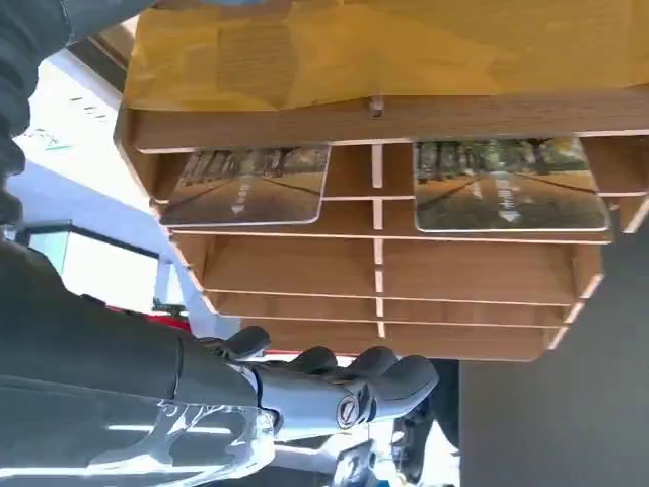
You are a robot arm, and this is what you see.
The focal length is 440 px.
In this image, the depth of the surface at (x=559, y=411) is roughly 11.8 in.
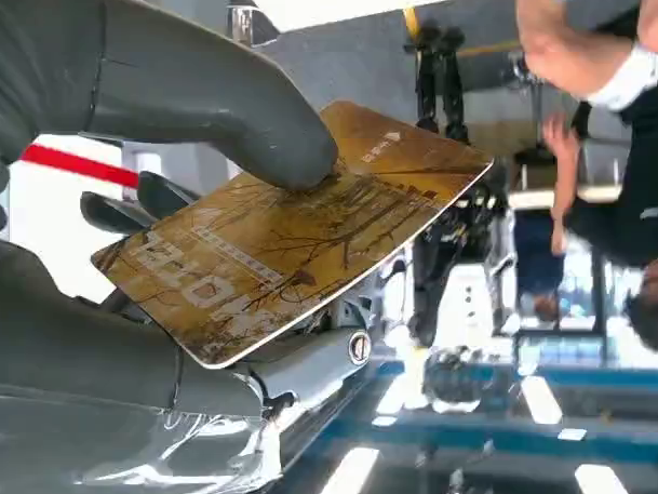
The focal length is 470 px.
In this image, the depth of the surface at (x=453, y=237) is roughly 80.0 in.
